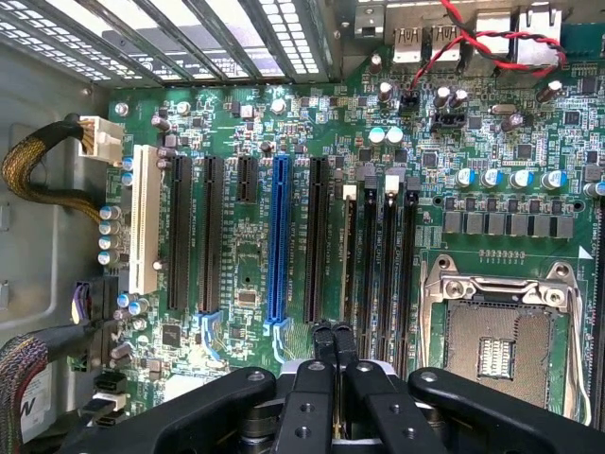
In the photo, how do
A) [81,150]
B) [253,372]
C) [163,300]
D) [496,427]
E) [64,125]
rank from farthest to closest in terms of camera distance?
1. [163,300]
2. [81,150]
3. [64,125]
4. [253,372]
5. [496,427]

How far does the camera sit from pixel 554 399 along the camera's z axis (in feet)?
0.605

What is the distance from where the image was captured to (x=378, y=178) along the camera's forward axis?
200 millimetres

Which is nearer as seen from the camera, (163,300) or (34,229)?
(34,229)

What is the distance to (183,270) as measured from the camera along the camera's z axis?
0.719 feet

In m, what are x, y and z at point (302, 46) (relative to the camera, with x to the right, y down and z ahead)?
(0.001, -0.082, 0.164)

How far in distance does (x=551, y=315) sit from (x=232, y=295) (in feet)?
0.552

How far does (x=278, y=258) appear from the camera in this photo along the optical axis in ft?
0.670

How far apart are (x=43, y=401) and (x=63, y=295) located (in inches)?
2.37

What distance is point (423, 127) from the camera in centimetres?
19.6

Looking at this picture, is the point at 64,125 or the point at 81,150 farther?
the point at 81,150

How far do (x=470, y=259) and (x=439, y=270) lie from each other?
17 mm

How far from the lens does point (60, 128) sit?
0.574ft

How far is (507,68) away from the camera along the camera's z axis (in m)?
0.169

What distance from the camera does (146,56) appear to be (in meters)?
0.185

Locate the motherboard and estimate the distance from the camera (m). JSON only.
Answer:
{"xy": [245, 236], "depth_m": 0.216}

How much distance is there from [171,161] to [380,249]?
12.8cm

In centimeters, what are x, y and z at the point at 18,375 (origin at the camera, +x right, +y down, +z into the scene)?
(-11.9, 6.0, 15.4)
